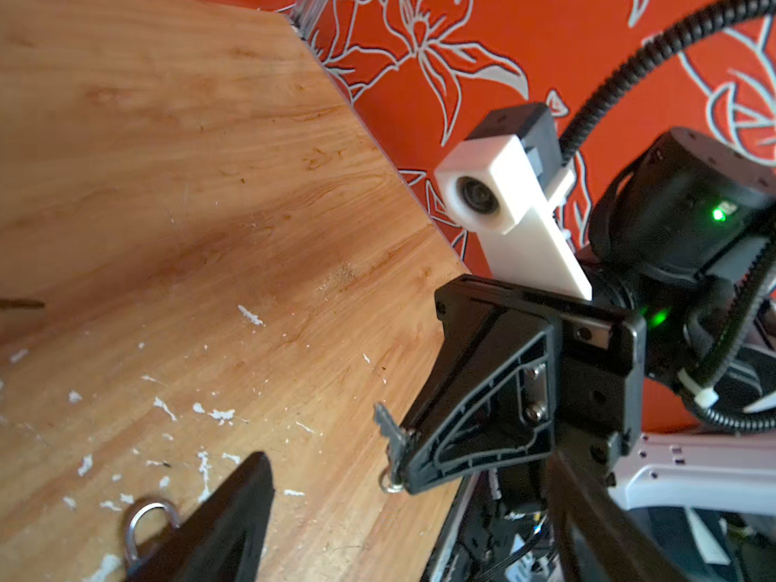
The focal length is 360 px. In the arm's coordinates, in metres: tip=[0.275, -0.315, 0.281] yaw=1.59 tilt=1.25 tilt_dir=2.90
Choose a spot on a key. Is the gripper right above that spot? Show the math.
Key: pixel (388, 429)
Going straight down, the gripper lands at: (174, 545)
Gap right in the picture ≈ 0.015 m
Gap up in the picture ≈ 0.020 m
Picture right, in the arm's axes = (cos(yaw), sin(yaw)) = (cos(1.59), sin(1.59)) = (-0.019, 1.000)
Picture up, in the arm's axes = (-sin(yaw), cos(yaw)) = (-1.000, -0.019)
Move = gap right * picture right + gap up * picture up = 0.015 * (-0.019, 1.000) + 0.020 * (-1.000, -0.019) = (-0.020, 0.015) m
Target = tip + move = (0.275, -0.315) + (-0.020, 0.015) = (0.255, -0.300) m
Length of the move = sqrt((-0.020)^2 + 0.015^2) = 0.025 m
Lined up (within 0.02 m)? 0.025 >= 0.02, so no
